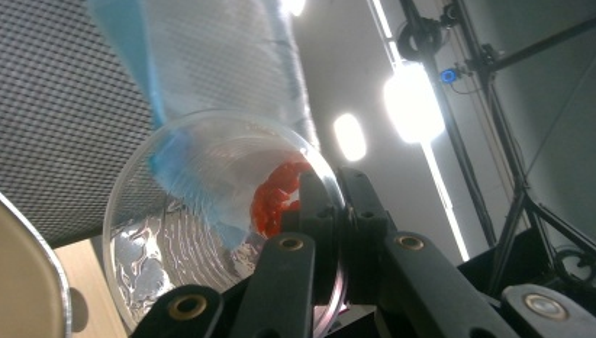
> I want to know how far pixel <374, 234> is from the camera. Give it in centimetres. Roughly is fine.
Roughly 8 centimetres.
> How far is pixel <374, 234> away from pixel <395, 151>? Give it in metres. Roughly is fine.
They're about 2.86 metres apart.
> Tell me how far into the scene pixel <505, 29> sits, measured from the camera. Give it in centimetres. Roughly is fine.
Looks like 233 centimetres.
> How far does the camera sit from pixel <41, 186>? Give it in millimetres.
Roughly 182 millimetres.
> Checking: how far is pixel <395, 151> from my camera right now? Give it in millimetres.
2802 millimetres or so.
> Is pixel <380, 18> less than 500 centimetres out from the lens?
Yes.
